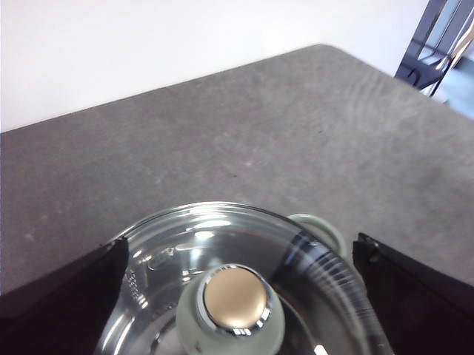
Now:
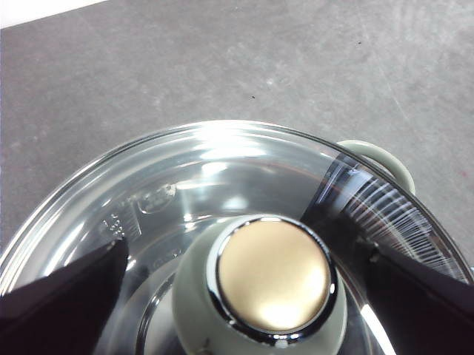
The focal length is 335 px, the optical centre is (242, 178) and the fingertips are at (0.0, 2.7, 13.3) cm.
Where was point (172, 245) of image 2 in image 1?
[171, 296]
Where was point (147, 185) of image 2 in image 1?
[154, 249]
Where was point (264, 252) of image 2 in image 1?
[230, 285]
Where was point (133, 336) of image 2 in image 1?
out of view
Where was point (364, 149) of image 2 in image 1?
[309, 220]
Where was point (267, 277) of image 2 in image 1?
[232, 299]
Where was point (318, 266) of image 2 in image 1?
[261, 292]
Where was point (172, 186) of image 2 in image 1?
[172, 248]
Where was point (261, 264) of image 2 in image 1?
[228, 292]
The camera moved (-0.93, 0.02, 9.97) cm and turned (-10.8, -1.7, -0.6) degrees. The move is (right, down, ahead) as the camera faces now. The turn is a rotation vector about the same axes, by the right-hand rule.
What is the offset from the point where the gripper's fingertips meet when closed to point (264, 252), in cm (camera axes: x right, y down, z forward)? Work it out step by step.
Same point in image 1: (230, 285)
Lens distortion: small
Corrected for the turn = (230, 285) rotated by (10.8, 1.7, 0.6) degrees = (240, 218)
Parallax in y = 218 - 252 = -34 px
Pixels from centre = 218 - 178 = 40 px
Depth = (focal length · move down - pixels from centre · move ahead) / parallax = (335 · 0.02 - 40 · 9.97) / (-34) = (6.7 - 398.8) / (-34) = -392.1 / (-34) = 11.5 cm
Right of the camera = (x - centre x) · depth / focal length = (264 - 242) · 11.5 / 335 = 0.8 cm
Down from the camera = (y - centre y) · depth / focal length = (252 - 178) · 11.5 / 335 = 2.5 cm
From the fingertips = (right, down, depth) - fingertips = (0.8, 2.5, 11.5) - (0.0, 2.7, 13.3) = (0.8, -0.2, -1.8) cm
Would closing now pinch that exact spot? yes
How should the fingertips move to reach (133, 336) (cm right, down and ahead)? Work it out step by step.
Same point in image 1: out of view, so can't triangulate
Estimated depth ≈ 23.5 cm
Right of the camera = (x - centre x) · depth / focal length = (133 - 242) · 23.5 / 335 = -7.6 cm
Down from the camera = (y - centre y) · depth / focal length = (336 - 178) · 23.5 / 335 = 11.1 cm
From the fingertips = (right, down, depth) - fingertips = (-7.6, 11.1, 23.5) - (0.0, 2.7, 13.3) = (-7.6, 8.4, 10.2) cm
Would closing now pinch that exact spot? no
